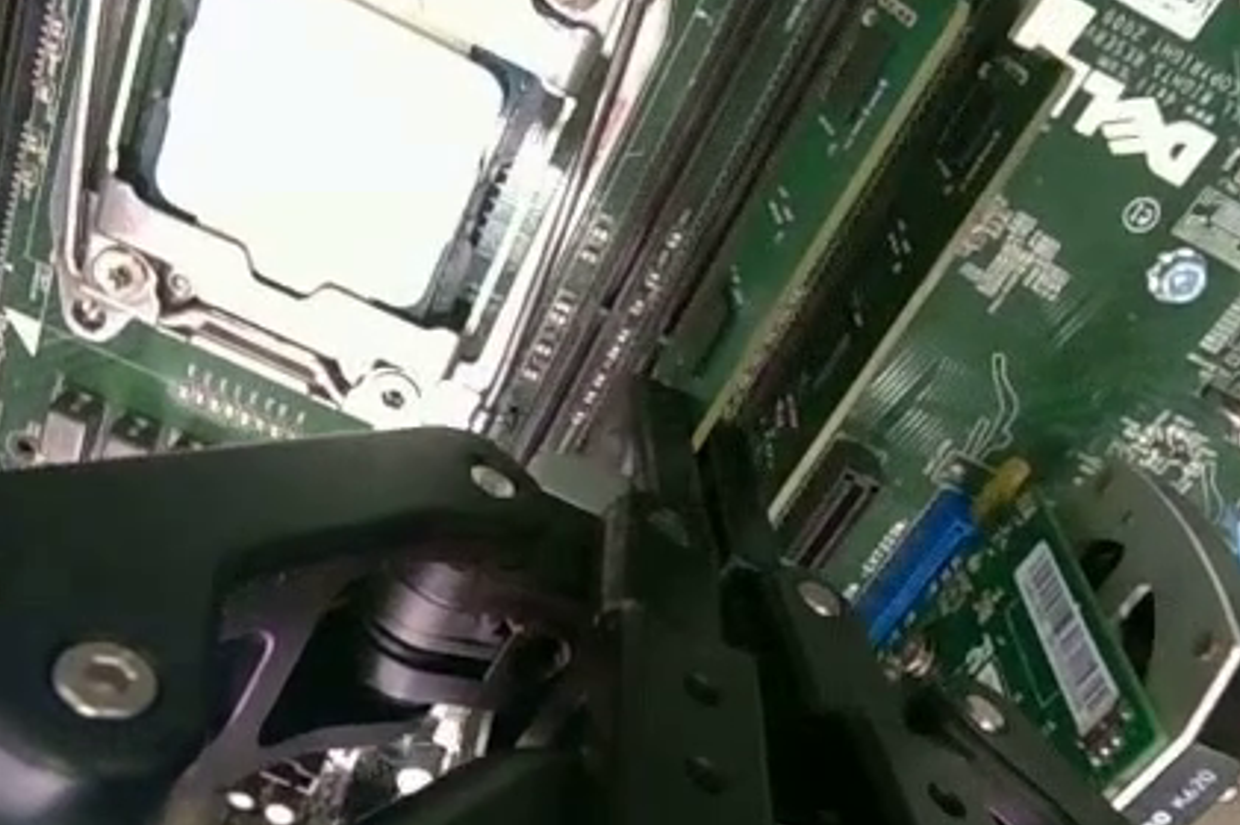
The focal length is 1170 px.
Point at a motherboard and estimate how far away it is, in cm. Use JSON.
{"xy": [1055, 169], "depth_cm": 16.5}
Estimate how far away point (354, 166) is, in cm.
16.7
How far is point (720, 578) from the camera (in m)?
0.132
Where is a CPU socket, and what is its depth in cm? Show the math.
Position in the image: (363, 66)
Edges: (75, 79), (609, 152)
Size in pixels = sqrt((609 - 75)^2 + (152 - 79)^2) = 539 px
Physical size: about 7.7 cm
Distance = focal length * physical size / size in pixels = 1170 * 7.7 / 539 = 16.7 cm
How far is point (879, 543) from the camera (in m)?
0.201
